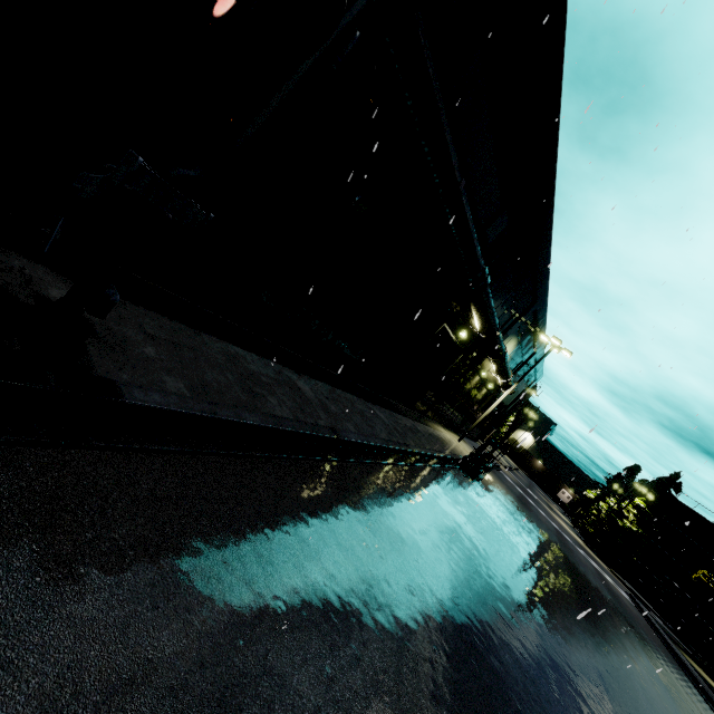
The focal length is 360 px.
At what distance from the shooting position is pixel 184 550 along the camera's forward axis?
3.11 m

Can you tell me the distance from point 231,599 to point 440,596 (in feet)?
13.7

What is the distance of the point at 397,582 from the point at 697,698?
893 inches

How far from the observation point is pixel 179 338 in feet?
18.6

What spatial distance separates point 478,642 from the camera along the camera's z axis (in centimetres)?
563

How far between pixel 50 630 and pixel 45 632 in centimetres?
3

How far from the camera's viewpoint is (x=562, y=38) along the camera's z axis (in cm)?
914

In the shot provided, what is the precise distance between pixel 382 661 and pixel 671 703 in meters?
15.5

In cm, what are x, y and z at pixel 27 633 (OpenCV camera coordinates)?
(-184, 154, 199)

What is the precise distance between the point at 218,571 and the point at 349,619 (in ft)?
5.53

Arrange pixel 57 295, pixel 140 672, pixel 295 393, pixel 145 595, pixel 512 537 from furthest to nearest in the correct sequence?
pixel 512 537 → pixel 295 393 → pixel 57 295 → pixel 145 595 → pixel 140 672

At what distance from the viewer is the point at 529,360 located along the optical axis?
105 feet

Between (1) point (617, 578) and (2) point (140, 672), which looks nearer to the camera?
(2) point (140, 672)

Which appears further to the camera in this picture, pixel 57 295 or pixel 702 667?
pixel 702 667

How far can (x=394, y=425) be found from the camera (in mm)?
13180

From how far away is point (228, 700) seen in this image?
245 cm

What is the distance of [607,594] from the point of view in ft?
74.3

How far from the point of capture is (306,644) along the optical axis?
327cm

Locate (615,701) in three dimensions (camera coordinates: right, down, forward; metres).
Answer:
(5.87, 7.83, 8.12)

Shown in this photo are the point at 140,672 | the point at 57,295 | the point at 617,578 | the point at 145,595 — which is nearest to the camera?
the point at 140,672

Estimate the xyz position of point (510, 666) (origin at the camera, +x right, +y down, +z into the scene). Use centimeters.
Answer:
(248, 501, 577)

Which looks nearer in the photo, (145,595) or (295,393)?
(145,595)

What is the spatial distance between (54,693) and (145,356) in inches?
134
